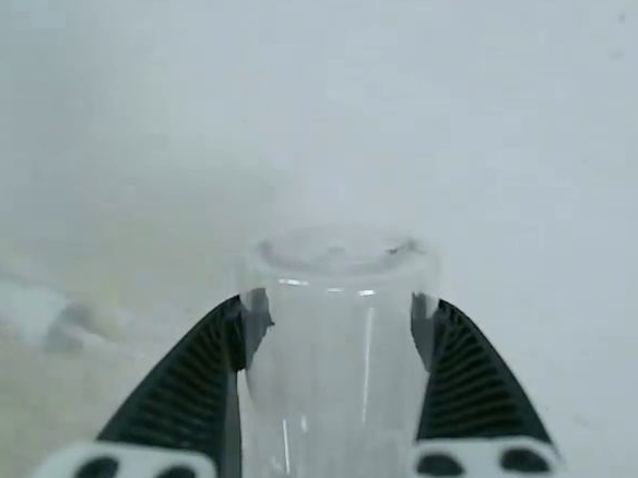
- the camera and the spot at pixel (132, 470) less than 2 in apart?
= No
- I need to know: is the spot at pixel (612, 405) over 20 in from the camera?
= No
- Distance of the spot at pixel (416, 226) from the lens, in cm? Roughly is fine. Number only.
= 17
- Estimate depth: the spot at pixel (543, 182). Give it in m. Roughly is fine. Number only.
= 0.16
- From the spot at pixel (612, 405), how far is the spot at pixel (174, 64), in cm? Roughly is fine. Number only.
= 20
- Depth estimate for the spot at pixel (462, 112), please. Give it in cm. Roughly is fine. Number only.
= 16
